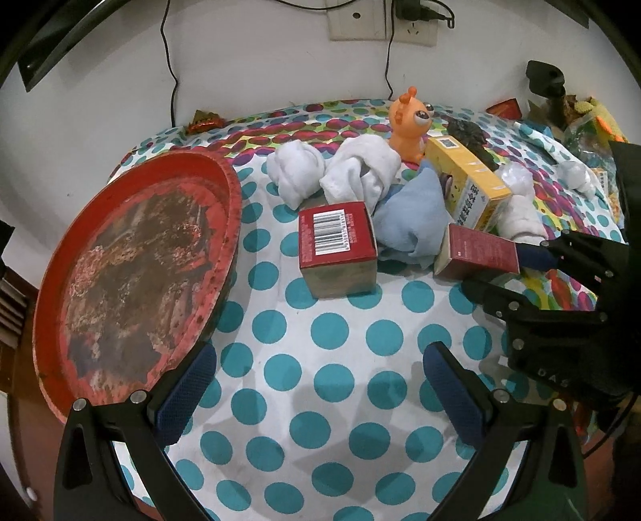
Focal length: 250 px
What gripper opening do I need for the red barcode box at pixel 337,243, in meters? about 0.044 m
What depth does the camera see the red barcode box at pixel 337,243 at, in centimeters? about 13.9 cm
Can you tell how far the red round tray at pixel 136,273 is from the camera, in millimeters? about 201 mm
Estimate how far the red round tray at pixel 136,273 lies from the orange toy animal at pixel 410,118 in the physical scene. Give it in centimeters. about 31.1 cm
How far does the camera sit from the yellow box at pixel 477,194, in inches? about 6.0 in
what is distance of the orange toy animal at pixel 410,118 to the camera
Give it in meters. about 0.191 m
